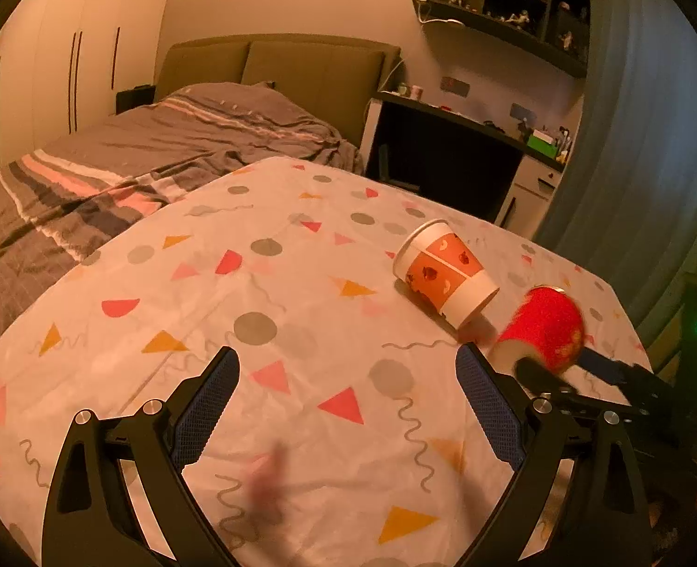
Between the point at (x=323, y=346) and the point at (x=361, y=324), what's the distance, in meters? No need to be exact. Number only.
0.04
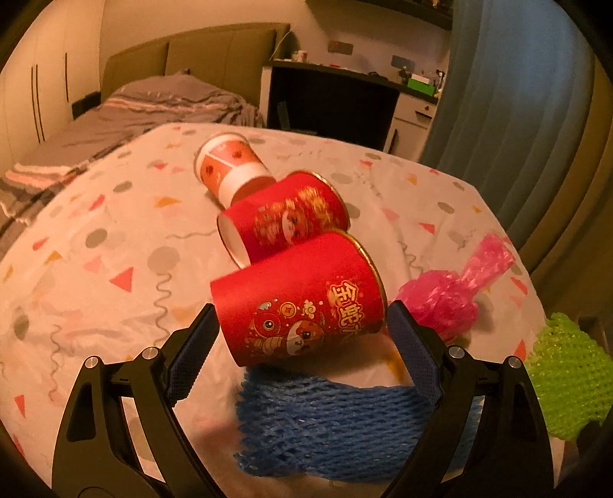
Between the point at (x=336, y=318) and the point at (x=258, y=82), what's the distance, in meters? No need to be exact. Number only.
1.54
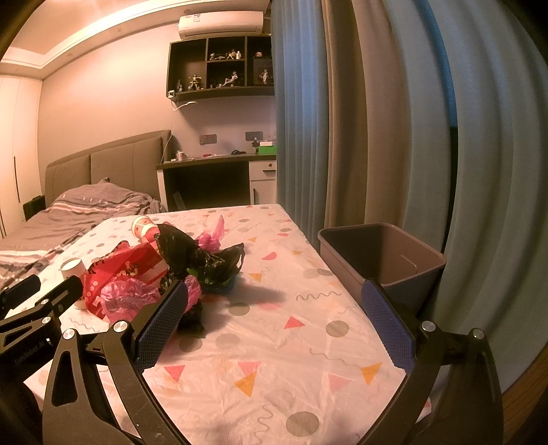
Between the point at (x=385, y=128) and the point at (x=115, y=186), what's the distance, in meters? No need to be exact. Number only.
1.97
